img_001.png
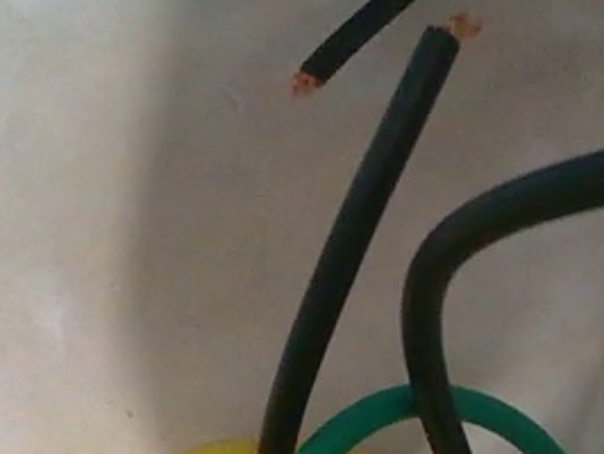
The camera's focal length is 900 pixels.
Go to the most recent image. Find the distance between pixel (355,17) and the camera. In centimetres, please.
10.2 cm
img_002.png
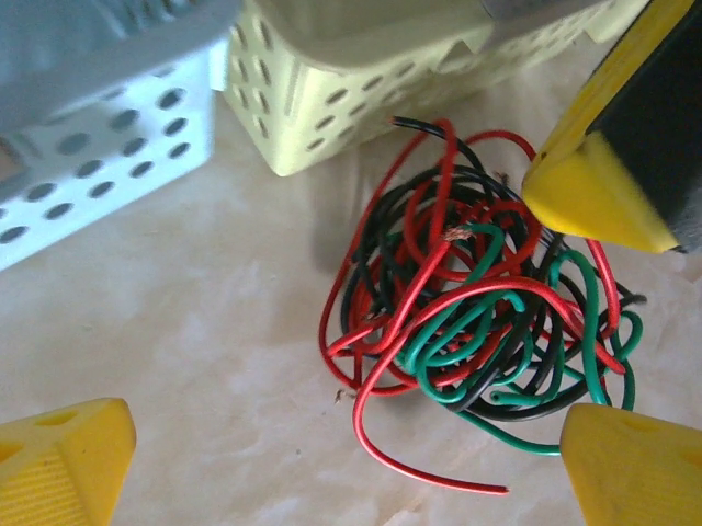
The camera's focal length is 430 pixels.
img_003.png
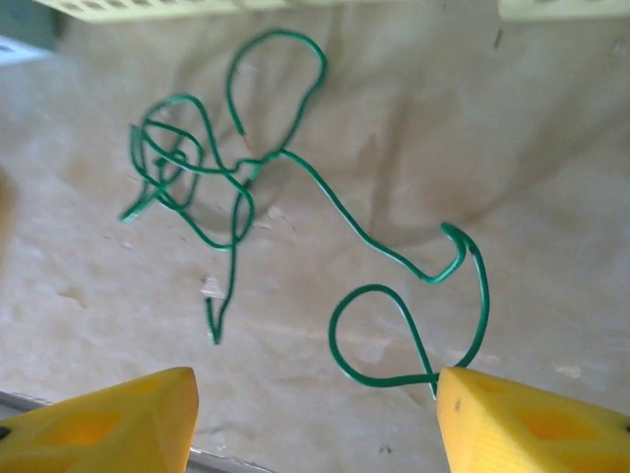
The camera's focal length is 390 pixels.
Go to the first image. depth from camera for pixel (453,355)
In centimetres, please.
10.0 cm
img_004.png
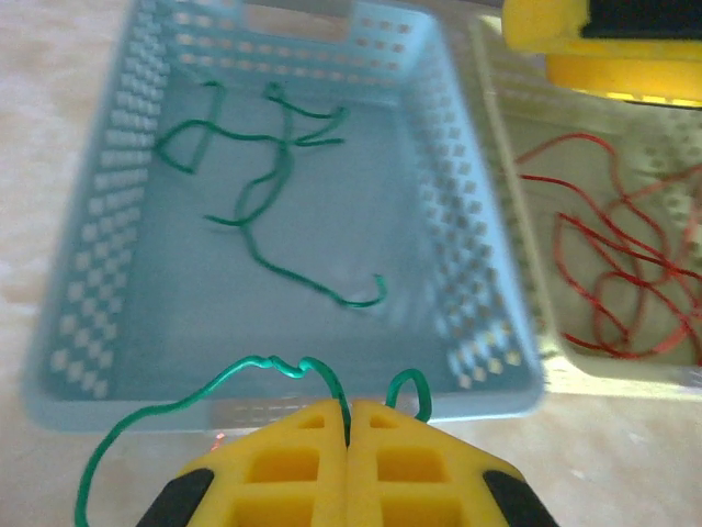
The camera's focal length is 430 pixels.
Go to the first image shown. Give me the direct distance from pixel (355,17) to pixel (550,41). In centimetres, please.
2.3 cm
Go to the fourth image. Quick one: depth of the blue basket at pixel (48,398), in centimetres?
15.0 cm
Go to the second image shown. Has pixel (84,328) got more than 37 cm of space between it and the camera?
no
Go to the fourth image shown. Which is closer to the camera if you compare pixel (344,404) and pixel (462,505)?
pixel (462,505)
